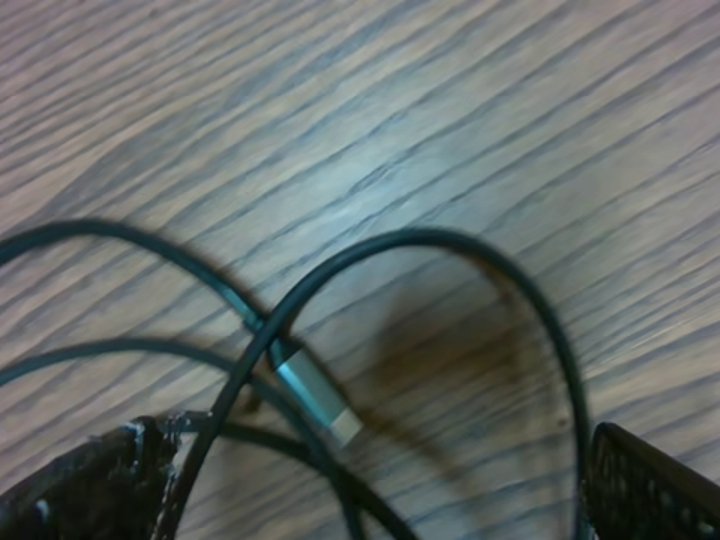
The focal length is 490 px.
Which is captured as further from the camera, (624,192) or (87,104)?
(87,104)

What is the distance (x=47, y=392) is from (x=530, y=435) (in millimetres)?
139

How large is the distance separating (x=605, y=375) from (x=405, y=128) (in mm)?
87

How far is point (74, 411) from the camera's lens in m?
0.15

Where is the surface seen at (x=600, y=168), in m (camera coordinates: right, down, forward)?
(0.066, -0.028, 0.129)

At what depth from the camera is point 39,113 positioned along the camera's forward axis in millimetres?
150

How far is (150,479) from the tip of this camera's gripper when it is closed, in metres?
0.04

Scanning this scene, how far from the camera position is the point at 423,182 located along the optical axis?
0.14 m

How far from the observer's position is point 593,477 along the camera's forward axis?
0.298 feet

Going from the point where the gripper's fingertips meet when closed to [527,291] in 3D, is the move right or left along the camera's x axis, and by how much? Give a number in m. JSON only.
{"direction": "right", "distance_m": 0.040}

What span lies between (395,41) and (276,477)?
5.03 inches

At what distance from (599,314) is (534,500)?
0.174ft

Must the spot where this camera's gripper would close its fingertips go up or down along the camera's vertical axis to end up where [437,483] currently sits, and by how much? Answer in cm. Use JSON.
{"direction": "down", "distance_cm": 2.4}

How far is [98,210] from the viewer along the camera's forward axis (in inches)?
5.78

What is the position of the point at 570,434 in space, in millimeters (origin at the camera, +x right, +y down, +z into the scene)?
(57, 44, 128)

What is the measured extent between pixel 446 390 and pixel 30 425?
0.12 m

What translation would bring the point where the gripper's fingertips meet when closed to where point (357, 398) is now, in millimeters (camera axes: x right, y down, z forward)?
(-5, 1, 41)

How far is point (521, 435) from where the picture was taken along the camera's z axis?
0.13 metres

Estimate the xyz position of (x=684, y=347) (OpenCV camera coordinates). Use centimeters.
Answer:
(8.7, 2.1, 12.5)

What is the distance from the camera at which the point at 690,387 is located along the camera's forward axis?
0.12 m

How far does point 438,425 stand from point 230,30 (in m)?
0.13

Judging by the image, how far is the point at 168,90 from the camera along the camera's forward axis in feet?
0.48

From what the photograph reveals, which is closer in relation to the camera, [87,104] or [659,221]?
[659,221]

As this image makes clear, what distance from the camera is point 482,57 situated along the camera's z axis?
0.13 metres
